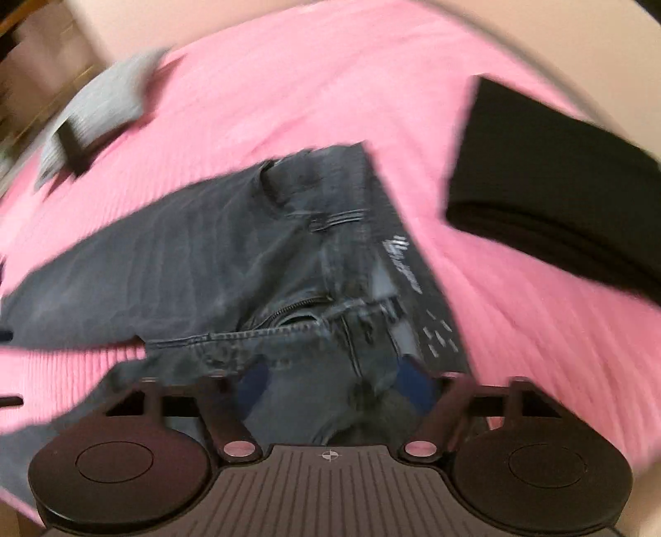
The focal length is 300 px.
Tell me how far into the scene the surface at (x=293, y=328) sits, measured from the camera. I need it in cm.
27.7 cm

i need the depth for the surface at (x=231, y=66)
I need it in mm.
550 mm

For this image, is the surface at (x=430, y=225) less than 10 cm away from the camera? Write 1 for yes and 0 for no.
0

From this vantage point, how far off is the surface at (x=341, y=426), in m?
0.228 m

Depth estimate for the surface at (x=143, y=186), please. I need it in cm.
43.2 cm

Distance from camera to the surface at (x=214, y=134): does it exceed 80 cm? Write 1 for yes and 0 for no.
0

